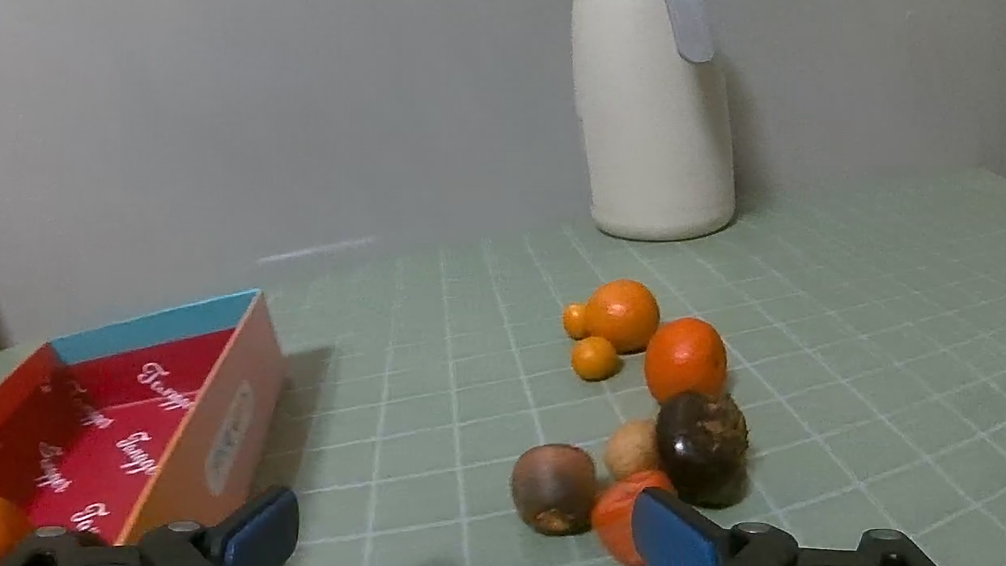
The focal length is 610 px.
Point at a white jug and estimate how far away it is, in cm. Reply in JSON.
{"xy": [651, 79], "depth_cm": 40.6}
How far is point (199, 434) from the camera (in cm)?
21.6
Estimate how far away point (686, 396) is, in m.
0.20
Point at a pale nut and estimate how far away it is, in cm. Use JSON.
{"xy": [632, 450], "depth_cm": 20.8}
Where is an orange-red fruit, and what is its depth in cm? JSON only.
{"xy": [616, 508], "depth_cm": 18.7}
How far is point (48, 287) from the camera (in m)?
0.60
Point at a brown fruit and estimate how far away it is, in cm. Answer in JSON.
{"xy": [551, 486], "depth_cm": 19.9}
